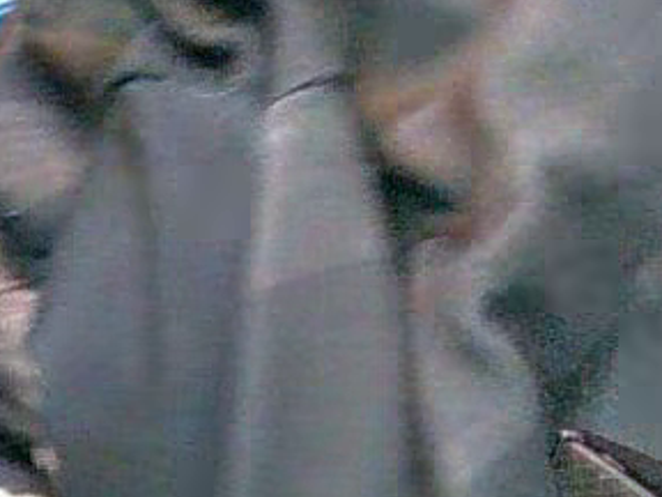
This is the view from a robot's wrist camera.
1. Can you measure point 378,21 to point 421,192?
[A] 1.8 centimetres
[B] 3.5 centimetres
[B]
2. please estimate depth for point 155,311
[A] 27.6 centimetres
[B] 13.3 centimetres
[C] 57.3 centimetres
[B]
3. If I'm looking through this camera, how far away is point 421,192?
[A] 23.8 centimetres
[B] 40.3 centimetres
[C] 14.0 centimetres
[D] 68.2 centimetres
[C]
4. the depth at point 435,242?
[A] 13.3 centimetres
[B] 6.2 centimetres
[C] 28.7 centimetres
[A]
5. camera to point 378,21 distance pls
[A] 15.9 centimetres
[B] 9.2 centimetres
[A]
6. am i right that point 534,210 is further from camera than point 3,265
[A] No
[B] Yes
[A]
